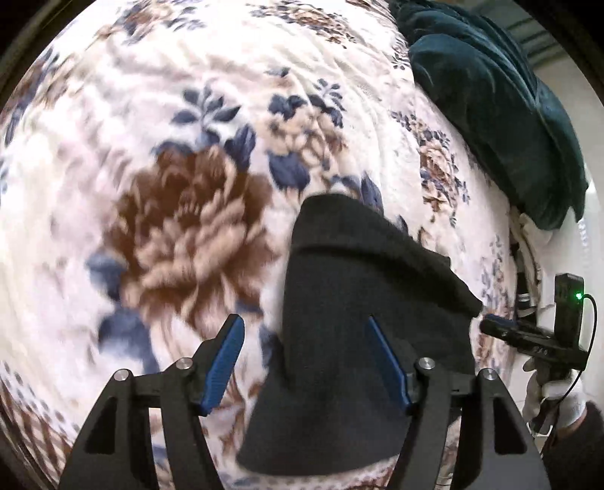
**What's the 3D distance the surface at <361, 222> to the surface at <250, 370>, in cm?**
15.0 centimetres.

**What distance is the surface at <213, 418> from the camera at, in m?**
0.140 metres.

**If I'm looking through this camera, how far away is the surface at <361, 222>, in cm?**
18.8 centimetres.

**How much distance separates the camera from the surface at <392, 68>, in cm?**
33.5 centimetres.

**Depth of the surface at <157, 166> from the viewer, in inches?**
5.9 inches.

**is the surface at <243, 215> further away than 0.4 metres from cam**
Nope.

